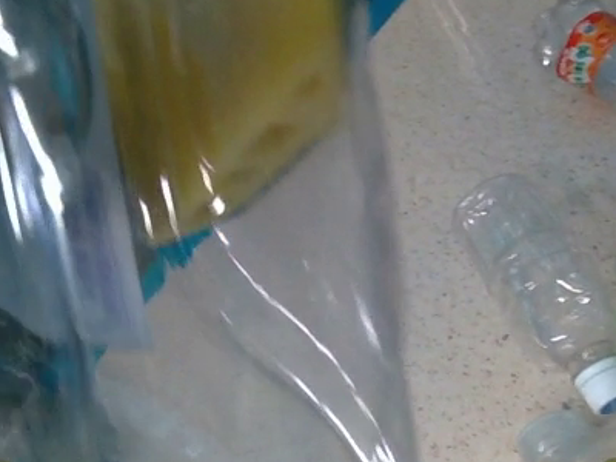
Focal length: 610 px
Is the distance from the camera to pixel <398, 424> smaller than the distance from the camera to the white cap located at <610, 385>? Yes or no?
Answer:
no
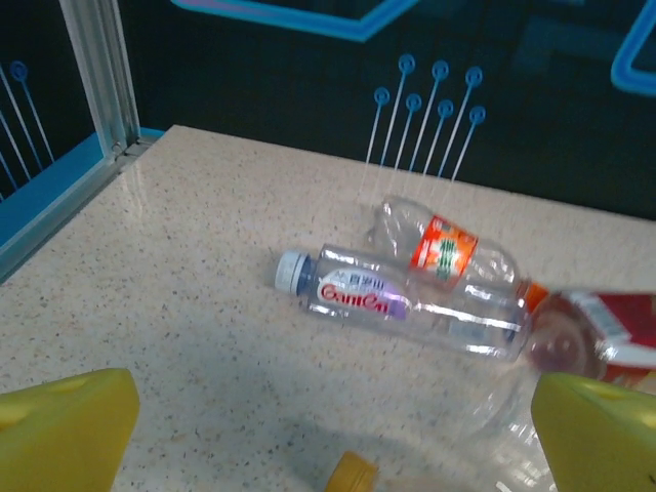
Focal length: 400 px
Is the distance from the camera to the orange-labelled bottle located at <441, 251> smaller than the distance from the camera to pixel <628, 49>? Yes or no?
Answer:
yes
